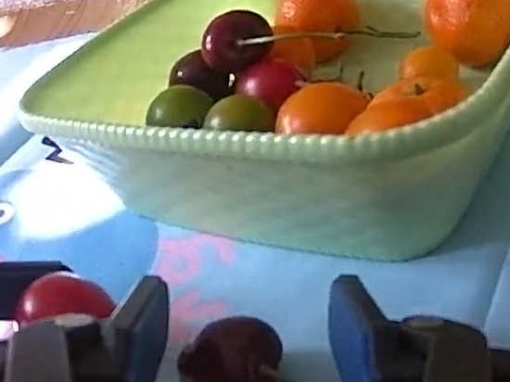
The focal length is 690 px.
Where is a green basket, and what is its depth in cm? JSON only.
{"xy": [386, 197], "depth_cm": 16.9}
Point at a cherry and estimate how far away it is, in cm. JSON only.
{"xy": [221, 368], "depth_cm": 15.6}
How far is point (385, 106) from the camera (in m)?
0.194
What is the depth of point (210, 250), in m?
0.224
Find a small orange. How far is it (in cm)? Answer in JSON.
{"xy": [473, 17], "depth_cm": 25.2}
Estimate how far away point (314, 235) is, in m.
0.197
